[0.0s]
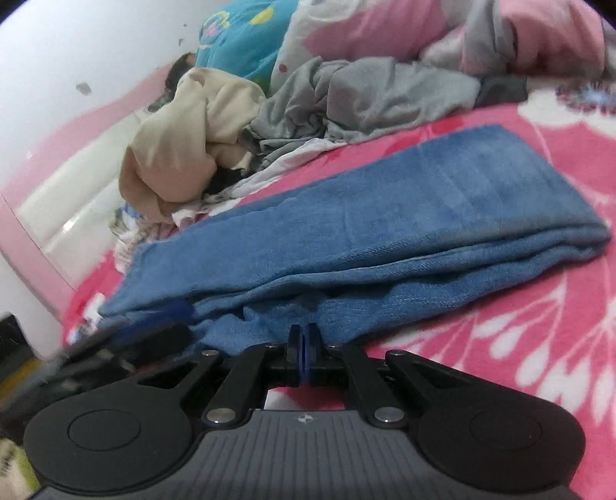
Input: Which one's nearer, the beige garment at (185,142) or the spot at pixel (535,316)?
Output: The spot at pixel (535,316)
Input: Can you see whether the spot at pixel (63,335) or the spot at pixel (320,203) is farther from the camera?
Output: The spot at pixel (63,335)
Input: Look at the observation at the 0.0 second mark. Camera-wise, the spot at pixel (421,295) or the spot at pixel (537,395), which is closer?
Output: The spot at pixel (537,395)
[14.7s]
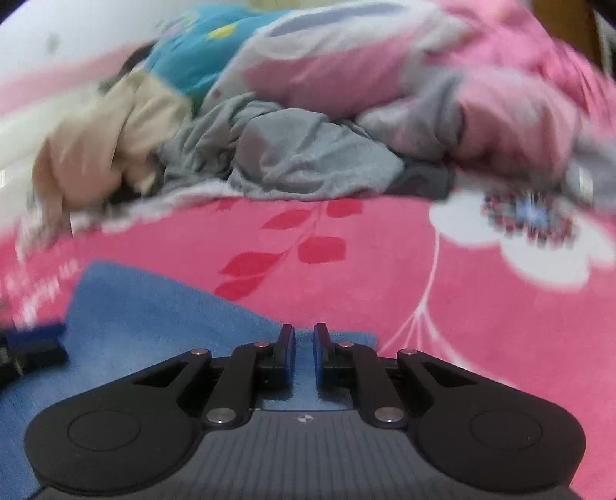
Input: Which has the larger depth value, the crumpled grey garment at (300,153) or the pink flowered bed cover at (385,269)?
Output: The crumpled grey garment
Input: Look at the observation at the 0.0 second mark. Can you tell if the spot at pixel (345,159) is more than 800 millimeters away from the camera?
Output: No
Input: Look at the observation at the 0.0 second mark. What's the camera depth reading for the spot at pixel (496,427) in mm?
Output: About 46 millimeters
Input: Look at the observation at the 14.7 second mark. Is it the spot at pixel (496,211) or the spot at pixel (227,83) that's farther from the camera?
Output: The spot at pixel (227,83)
